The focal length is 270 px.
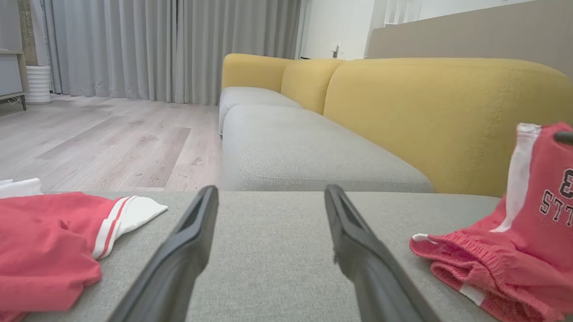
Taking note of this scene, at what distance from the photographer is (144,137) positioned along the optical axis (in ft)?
6.320

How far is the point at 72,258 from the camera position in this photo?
214 millimetres

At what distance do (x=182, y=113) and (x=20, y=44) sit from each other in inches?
65.45

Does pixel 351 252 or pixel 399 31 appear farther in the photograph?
pixel 399 31

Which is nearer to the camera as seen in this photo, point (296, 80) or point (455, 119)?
point (455, 119)

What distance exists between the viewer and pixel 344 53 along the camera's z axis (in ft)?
7.365

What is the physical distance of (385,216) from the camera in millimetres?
423

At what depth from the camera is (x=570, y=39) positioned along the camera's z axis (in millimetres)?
798

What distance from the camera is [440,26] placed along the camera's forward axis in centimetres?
130.7

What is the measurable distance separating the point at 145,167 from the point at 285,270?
139.0 centimetres

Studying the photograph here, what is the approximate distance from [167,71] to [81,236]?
12.054 ft

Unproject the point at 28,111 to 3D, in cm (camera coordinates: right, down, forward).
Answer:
(-229.0, -44.7, 222.6)

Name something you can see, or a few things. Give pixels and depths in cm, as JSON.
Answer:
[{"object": "lifted shorts", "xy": [548, 221], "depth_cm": 28.1}, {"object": "yellow backrest", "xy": [448, 110], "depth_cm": 81.7}]

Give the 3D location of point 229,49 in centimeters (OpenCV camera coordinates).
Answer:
(-74.1, -143.8, 351.6)

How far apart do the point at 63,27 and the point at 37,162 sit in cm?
266.5

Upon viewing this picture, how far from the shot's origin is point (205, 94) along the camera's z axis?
3624 millimetres

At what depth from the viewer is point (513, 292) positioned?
0.237m

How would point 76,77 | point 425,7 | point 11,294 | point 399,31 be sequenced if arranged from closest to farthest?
1. point 11,294
2. point 399,31
3. point 425,7
4. point 76,77
